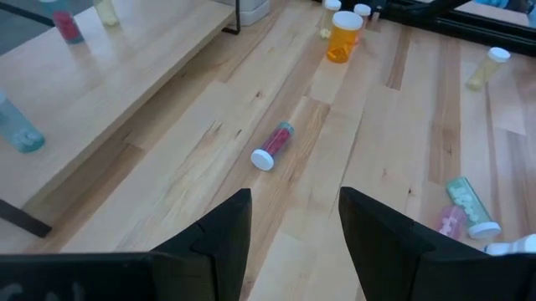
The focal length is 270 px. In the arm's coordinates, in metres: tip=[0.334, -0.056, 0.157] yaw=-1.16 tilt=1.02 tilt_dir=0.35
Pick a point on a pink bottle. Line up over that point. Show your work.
Pink bottle: at (453, 217)
Going straight down, the gripper lands at: (263, 290)
Offset right in the image ≈ 0.197 m
Offset up in the image ≈ 0.069 m
Image right, in the arm's axes = (cos(yaw), sin(yaw)) = (cos(-1.16), sin(-1.16)) = (0.399, -0.917)
Image up, in the arm's axes = (-sin(yaw), cos(yaw)) = (0.917, 0.399)
Move = offset right · image right + offset up · image up = 0.197 · (0.399, -0.917) + 0.069 · (0.917, 0.399) = (0.142, -0.153) m
New position = tip + move = (0.334, -0.056) + (0.142, -0.153) = (0.476, -0.209) m
Length of the move = √(0.142² + (-0.153)²) = 0.209 m
Lined up before moving (within 0.02 m)? 0.209 ≥ 0.02, so no
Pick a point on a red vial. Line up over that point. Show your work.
Red vial: at (263, 155)
Going straight down, the gripper lands at: (263, 290)
Offset right in the image ≈ -0.005 m
Offset up in the image ≈ 0.131 m
Image right, in the arm's axes = (cos(yaw), sin(yaw)) = (cos(-1.16), sin(-1.16)) = (0.399, -0.917)
Image up, in the arm's axes = (-sin(yaw), cos(yaw)) = (0.917, 0.399)
Move = offset right · image right + offset up · image up = -0.005 · (0.399, -0.917) + 0.131 · (0.917, 0.399) = (0.118, 0.057) m
New position = tip + move = (0.334, -0.056) + (0.118, 0.057) = (0.452, 0.001) m
Length of the move = √(0.118² + 0.057²) = 0.131 m
Lined up before moving (within 0.02 m)? 0.131 ≥ 0.02, so no
